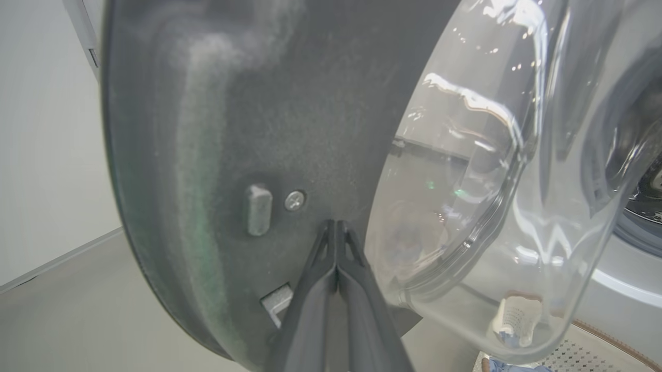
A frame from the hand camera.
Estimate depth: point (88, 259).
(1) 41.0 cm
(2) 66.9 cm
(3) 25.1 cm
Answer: (2) 66.9 cm
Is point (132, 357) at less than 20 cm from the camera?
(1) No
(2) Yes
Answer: (1) No
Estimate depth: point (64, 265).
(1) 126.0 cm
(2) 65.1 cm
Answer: (2) 65.1 cm
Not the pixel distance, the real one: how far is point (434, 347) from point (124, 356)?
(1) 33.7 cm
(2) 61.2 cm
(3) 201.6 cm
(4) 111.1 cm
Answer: (2) 61.2 cm
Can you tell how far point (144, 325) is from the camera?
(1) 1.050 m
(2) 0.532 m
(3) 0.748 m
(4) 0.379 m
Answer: (2) 0.532 m
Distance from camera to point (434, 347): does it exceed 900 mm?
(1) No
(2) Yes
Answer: (1) No
